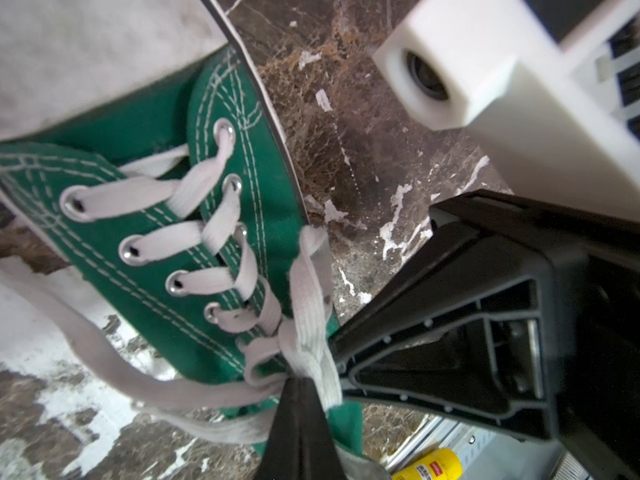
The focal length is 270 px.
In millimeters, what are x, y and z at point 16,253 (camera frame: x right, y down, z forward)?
(-113, 5, 89)

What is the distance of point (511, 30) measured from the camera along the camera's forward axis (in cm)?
6.5

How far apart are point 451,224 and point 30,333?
17.5cm

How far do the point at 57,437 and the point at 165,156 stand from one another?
0.432ft

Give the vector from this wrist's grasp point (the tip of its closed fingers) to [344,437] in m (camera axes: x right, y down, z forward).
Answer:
(0.022, 0.052, 0.058)

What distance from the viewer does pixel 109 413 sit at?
11.9cm

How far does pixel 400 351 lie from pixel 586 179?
8.3cm

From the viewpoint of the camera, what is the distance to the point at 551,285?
7.9 centimetres

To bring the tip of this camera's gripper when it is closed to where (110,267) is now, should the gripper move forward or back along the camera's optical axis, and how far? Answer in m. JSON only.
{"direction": "back", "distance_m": 0.018}

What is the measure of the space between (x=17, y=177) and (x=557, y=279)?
0.143 m

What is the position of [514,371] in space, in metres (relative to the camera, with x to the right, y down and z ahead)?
(0.064, 0.041, 0.095)

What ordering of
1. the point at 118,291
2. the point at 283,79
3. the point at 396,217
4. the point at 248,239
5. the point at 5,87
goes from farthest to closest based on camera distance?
the point at 396,217 > the point at 283,79 > the point at 248,239 > the point at 118,291 > the point at 5,87

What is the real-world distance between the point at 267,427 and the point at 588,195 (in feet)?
0.429

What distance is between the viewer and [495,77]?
2.68 inches

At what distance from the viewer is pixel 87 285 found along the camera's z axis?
0.339ft

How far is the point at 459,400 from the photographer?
4.04 inches

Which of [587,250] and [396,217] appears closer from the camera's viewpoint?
[587,250]

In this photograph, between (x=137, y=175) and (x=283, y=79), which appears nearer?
(x=137, y=175)

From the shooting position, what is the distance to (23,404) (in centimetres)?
10.0

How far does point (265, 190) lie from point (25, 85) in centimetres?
6.9

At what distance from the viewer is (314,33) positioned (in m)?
0.131

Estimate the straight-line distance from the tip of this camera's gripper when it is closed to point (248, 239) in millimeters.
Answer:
56

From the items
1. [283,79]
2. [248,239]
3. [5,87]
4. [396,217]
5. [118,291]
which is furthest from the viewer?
[396,217]

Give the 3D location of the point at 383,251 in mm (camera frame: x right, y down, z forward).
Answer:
(43, 8, 192)

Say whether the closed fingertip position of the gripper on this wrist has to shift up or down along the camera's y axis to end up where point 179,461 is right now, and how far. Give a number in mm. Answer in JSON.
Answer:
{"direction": "down", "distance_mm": 65}

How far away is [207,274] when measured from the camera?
8.7cm

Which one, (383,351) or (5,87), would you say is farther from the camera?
(383,351)
